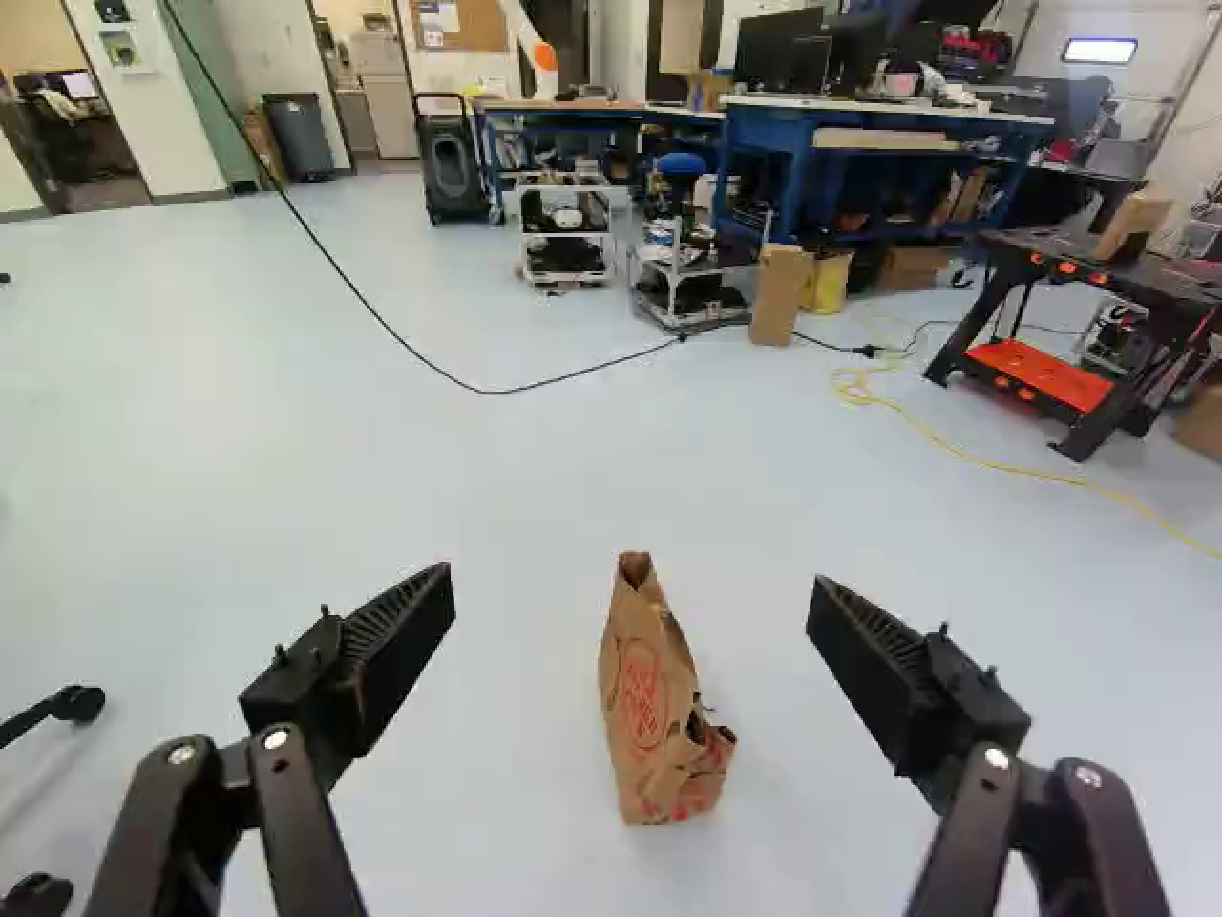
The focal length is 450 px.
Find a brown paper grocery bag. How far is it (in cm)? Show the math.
Position in the image: (659, 707)
Edge pixels: (637, 552), (685, 819)
Apparent span = √((685 − 637)² + (819 − 552)²) = 271 px
Physical span ≈ 47.1 cm
Distance = focal length × physical span ÷ apparent span = 450 × 47.1 ÷ 271 = 78.2 cm
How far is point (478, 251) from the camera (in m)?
3.506
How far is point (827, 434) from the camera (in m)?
1.763
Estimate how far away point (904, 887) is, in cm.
74.8
